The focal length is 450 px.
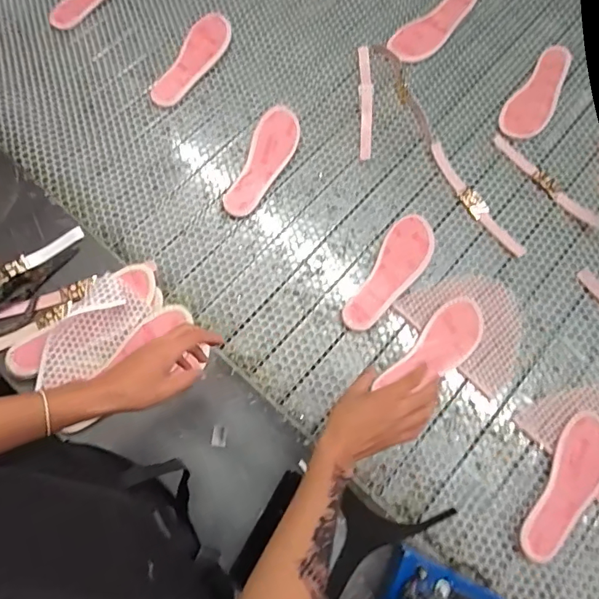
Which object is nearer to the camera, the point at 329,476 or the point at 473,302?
the point at 329,476

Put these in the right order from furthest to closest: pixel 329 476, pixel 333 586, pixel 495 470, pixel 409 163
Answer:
pixel 409 163
pixel 495 470
pixel 333 586
pixel 329 476

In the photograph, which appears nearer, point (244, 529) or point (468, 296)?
point (244, 529)

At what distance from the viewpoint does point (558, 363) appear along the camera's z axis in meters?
0.717

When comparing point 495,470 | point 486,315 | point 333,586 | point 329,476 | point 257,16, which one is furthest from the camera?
point 257,16

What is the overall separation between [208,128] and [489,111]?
0.535 metres

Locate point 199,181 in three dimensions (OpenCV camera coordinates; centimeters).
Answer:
(-18.1, -21.5, 81.5)

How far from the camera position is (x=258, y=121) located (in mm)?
850

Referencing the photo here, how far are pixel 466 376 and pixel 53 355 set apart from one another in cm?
63.5

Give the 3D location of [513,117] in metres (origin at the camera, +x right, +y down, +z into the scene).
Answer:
(0.397, -0.338, 0.831)

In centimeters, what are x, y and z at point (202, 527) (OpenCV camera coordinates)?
(-13.2, 31.1, 61.0)

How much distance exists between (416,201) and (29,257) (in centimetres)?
65.7

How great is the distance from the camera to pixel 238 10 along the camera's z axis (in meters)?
0.917

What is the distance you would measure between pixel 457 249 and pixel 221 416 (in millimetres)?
480

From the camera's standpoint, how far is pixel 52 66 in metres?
0.875

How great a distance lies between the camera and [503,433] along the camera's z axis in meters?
0.684

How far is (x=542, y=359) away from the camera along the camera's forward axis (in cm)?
72.0

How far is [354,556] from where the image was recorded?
0.620 m

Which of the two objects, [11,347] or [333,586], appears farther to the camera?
[11,347]

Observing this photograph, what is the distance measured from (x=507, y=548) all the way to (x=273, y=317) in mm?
471

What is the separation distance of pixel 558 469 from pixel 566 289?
0.957ft

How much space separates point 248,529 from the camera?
605 mm

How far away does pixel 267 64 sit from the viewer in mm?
889
